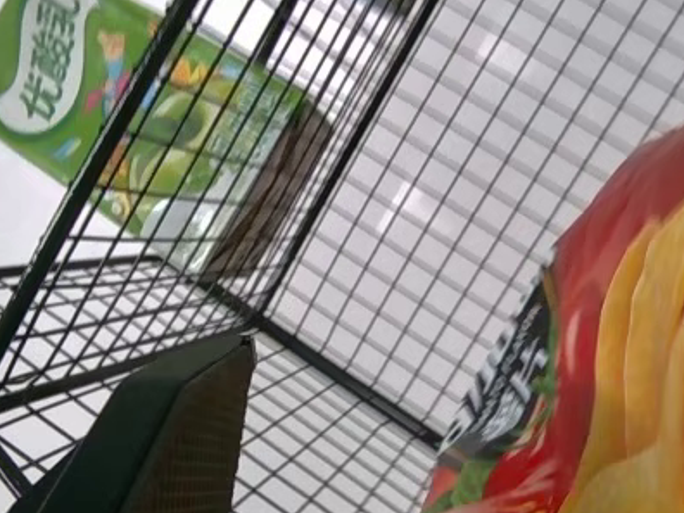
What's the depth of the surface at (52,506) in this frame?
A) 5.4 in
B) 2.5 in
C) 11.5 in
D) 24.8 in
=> B) 2.5 in
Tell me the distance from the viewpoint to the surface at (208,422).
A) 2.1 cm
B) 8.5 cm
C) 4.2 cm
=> B) 8.5 cm
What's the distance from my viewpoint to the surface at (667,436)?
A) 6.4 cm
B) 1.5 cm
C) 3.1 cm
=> A) 6.4 cm
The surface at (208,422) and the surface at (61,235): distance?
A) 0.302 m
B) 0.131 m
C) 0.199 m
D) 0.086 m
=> B) 0.131 m
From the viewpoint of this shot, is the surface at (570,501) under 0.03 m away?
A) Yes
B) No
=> B) No
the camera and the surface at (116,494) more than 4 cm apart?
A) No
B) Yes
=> B) Yes
